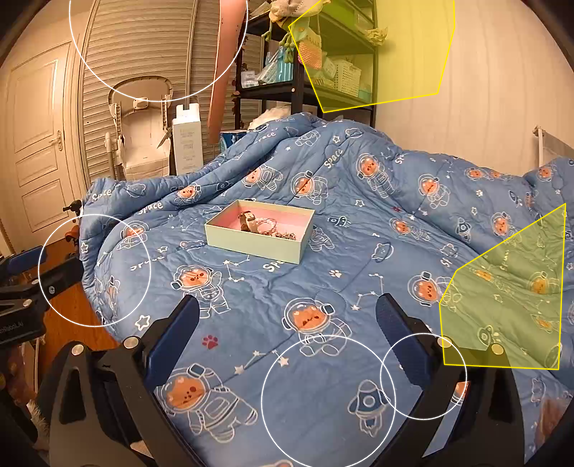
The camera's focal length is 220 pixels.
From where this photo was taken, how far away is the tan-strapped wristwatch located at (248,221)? around 45.6 cm
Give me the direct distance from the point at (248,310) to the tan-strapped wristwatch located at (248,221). around 20.6 cm
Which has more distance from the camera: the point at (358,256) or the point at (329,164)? the point at (329,164)
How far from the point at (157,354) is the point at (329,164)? around 60.9 cm
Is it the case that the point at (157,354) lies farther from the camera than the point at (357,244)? no
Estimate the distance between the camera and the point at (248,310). around 30.3 cm
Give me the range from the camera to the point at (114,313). around 29.2 cm
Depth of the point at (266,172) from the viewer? around 59.7 cm
